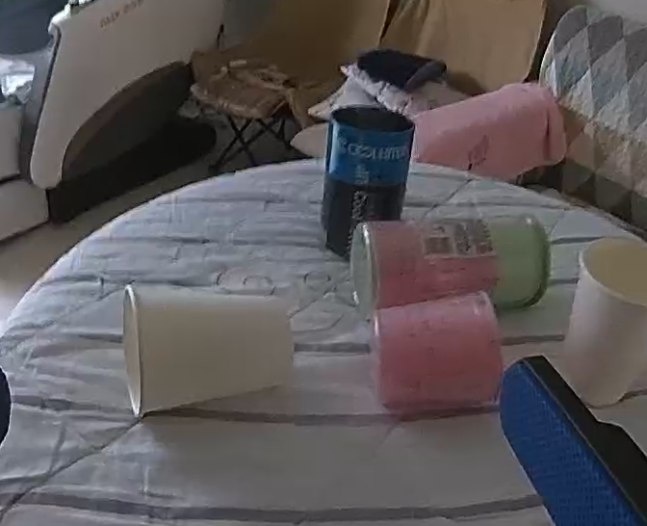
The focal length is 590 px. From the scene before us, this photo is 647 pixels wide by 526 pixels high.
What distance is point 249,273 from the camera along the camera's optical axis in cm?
44.7

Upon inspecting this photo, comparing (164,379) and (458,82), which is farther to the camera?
(458,82)

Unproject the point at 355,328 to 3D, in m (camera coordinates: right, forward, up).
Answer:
(0.022, 0.401, -0.045)

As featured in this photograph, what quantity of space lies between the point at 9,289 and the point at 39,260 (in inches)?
6.25

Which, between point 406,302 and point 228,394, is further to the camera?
point 406,302

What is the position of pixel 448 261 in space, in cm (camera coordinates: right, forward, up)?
(8.2, 38.4, 0.0)

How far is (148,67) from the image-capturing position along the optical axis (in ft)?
5.985

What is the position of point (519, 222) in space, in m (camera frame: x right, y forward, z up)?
(0.141, 0.411, 0.027)

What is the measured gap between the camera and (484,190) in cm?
58.5

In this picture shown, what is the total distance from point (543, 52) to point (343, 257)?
1321 mm

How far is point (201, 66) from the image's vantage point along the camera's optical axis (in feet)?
6.583

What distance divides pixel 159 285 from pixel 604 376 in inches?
12.23

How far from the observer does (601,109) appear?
4.245ft

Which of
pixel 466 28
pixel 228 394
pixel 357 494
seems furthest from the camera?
pixel 466 28

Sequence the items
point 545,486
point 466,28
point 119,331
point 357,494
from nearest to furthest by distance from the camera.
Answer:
point 545,486 → point 357,494 → point 119,331 → point 466,28

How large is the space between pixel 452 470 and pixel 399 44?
1694mm

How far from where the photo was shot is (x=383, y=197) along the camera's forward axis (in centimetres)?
44.2

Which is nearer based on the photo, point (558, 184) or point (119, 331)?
point (119, 331)

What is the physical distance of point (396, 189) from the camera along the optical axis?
44.4cm

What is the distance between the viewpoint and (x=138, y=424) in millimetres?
312

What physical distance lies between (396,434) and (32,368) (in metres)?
0.223

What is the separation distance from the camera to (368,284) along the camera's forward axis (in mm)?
394

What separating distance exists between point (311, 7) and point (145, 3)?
0.647m
